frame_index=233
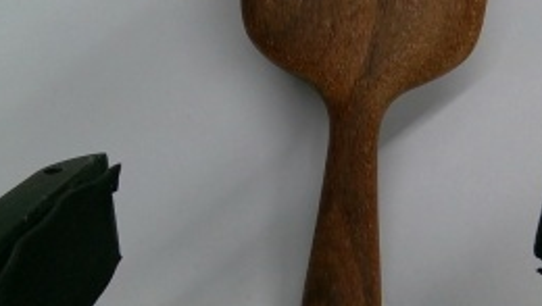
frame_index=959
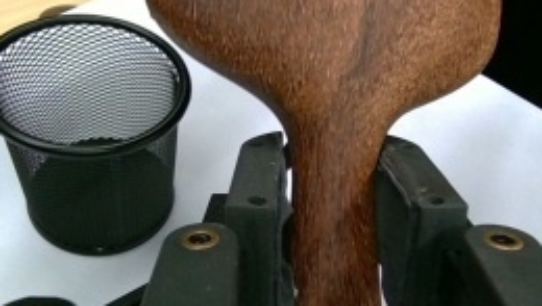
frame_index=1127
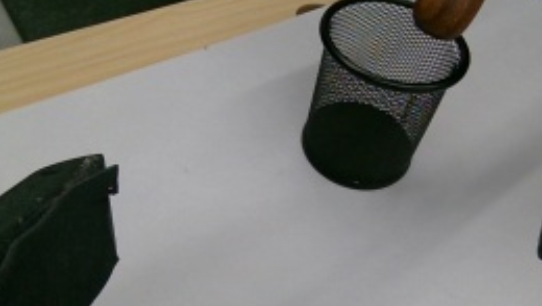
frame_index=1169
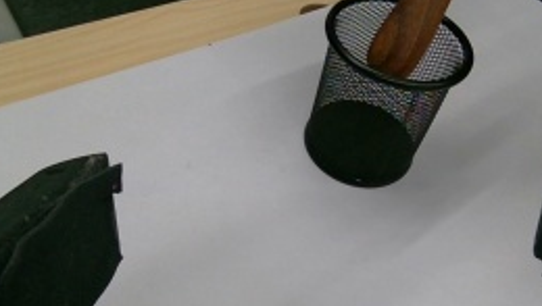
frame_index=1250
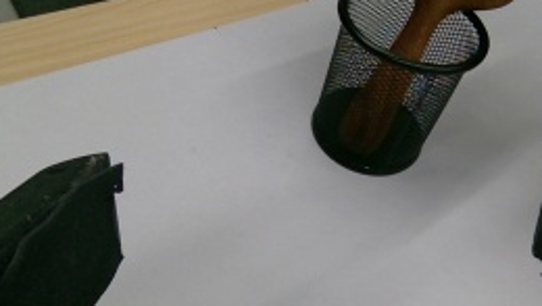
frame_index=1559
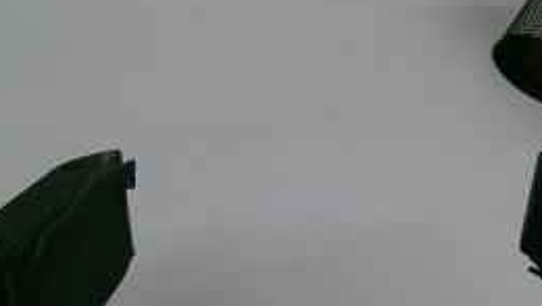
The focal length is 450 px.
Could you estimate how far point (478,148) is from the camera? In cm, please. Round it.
Approx. 26 centimeters

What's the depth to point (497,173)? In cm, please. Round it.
Approx. 25 centimeters

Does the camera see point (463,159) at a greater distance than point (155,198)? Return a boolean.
True

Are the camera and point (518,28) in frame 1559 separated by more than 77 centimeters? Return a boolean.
False

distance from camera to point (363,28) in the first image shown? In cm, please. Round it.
Approx. 14 centimeters

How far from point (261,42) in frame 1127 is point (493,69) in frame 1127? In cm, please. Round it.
Approx. 22 centimeters

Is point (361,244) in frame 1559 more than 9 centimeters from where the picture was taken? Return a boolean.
True

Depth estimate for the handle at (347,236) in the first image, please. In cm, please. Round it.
Approx. 16 centimeters

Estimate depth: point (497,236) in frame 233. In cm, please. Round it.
Approx. 18 centimeters

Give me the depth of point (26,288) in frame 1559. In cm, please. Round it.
Approx. 7 centimeters

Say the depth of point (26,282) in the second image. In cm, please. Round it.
Approx. 24 centimeters

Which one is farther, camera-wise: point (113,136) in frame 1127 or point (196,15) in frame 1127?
Point (196,15) in frame 1127

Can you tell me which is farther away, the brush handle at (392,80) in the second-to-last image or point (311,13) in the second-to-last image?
Point (311,13) in the second-to-last image

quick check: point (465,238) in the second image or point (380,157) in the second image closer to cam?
Point (465,238) in the second image

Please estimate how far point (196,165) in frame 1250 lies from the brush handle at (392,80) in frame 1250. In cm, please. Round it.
Approx. 13 centimeters

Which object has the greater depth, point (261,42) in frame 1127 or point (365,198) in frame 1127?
Point (261,42) in frame 1127

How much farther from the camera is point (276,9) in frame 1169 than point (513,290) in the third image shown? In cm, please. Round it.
21 centimeters

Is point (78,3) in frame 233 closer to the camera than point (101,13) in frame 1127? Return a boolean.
True

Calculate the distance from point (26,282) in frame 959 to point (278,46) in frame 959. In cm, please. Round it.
Approx. 21 centimeters

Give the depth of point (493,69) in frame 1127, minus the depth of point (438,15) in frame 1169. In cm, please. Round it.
17 centimeters

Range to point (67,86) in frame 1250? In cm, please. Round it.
Approx. 33 centimeters

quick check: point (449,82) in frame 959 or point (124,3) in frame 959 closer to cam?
Point (449,82) in frame 959

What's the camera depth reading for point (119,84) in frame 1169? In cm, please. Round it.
Approx. 36 centimeters

